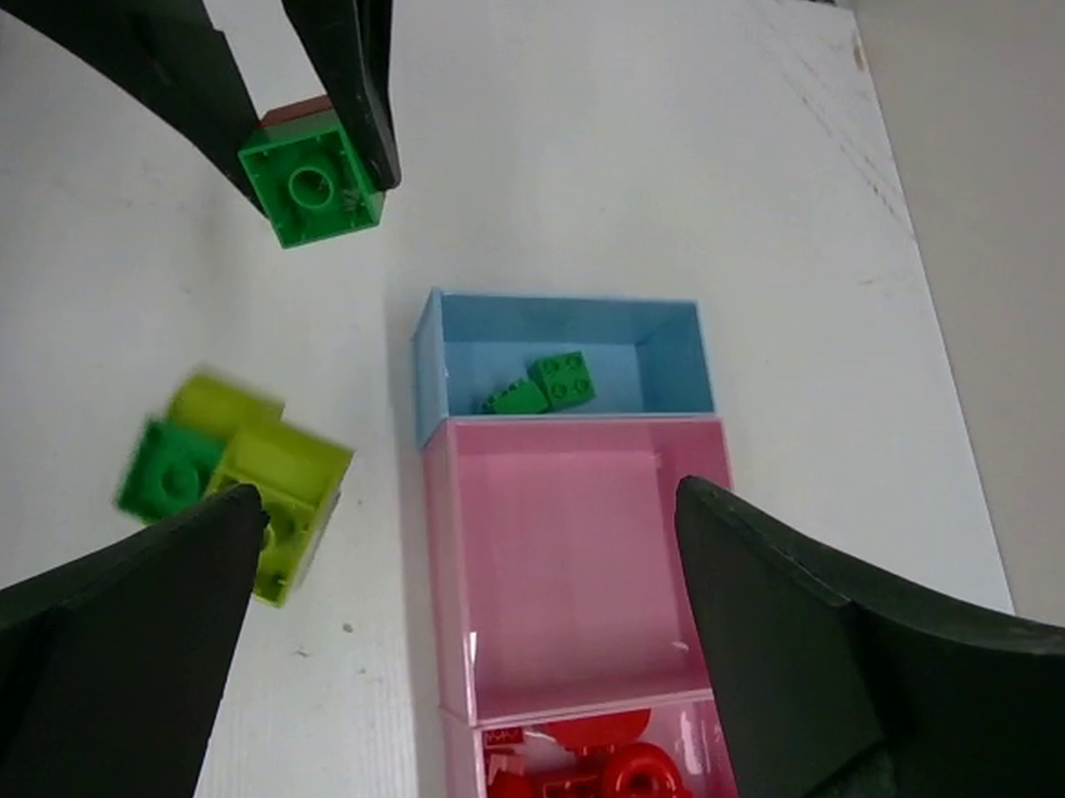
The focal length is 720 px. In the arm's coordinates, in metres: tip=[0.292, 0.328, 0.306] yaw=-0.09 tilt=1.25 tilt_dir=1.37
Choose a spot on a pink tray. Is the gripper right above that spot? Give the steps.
Pink tray: at (558, 595)
Where the gripper would land: (330, 607)
Offset right in the image: about 0.134 m
Offset up in the image: about 0.008 m
Image right, in the arm's axes = (cos(yaw), sin(yaw)) = (cos(-0.09), sin(-0.09)) = (0.996, -0.090)
Image up, in the arm's axes = (-sin(yaw), cos(yaw)) = (0.090, 0.996)
Move = offset right * image right + offset up * image up = 0.134 * (0.996, -0.090) + 0.008 * (0.090, 0.996) = (0.134, -0.004) m
New position = tip + move = (0.292, 0.328) + (0.134, -0.004) = (0.426, 0.324) m
Length of the move = sqrt(0.134^2 + (-0.004)^2) = 0.134 m
Lined up (within 0.02 m)? 0.134 >= 0.02, so no
